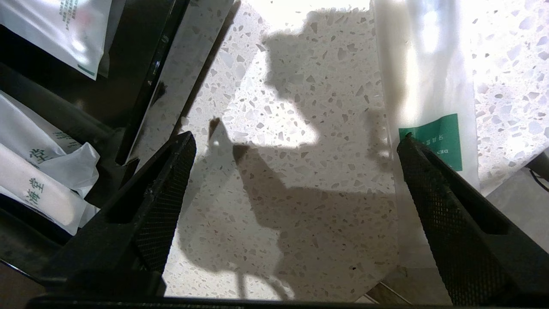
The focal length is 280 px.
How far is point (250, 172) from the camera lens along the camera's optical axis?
16.7 cm

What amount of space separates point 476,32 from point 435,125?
4.2cm

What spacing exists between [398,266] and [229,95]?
141mm

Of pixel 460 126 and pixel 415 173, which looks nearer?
pixel 415 173

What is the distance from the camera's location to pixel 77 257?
2.44 inches

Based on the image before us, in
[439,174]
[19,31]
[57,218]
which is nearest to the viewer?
[439,174]

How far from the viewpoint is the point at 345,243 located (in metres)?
0.170

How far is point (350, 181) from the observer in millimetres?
155

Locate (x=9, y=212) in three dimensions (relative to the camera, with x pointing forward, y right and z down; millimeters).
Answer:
(207, -201, 40)

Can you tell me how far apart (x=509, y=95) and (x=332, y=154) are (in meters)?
0.083

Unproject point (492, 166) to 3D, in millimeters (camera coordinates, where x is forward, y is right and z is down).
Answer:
(136, 106, 3)

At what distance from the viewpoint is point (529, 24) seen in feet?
0.371

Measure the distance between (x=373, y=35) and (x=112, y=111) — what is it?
6.07 inches

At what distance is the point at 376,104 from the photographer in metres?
0.137

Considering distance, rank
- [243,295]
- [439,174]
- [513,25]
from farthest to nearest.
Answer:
[243,295]
[513,25]
[439,174]

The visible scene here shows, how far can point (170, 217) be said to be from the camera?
0.308 feet

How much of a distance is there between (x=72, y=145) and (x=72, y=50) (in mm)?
55

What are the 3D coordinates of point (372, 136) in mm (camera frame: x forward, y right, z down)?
(144, 49, -12)

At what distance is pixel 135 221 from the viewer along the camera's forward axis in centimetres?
7.2

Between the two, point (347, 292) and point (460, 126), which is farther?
point (347, 292)

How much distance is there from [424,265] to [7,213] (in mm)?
290

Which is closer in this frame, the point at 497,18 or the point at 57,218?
the point at 497,18

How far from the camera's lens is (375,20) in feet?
0.407
